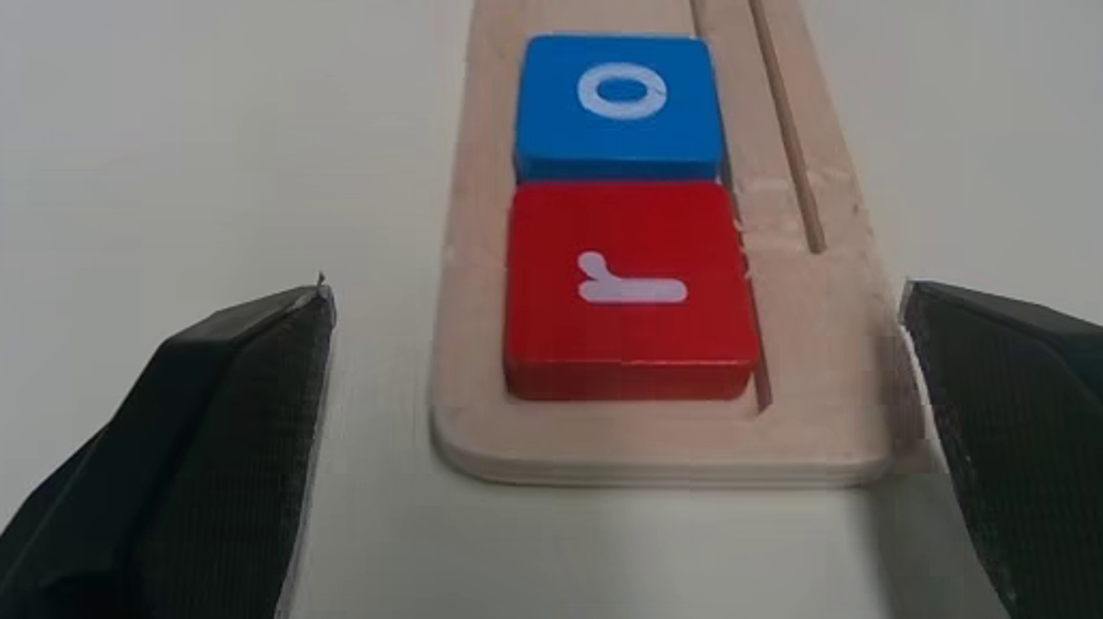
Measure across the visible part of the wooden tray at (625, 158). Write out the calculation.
Real size ~ 6.6 cm
Edges: (457, 158), (849, 158)
Apparent size = 849 - 457 = 392 px
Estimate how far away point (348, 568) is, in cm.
10.0
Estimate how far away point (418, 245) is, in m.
0.13
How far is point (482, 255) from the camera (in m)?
0.13
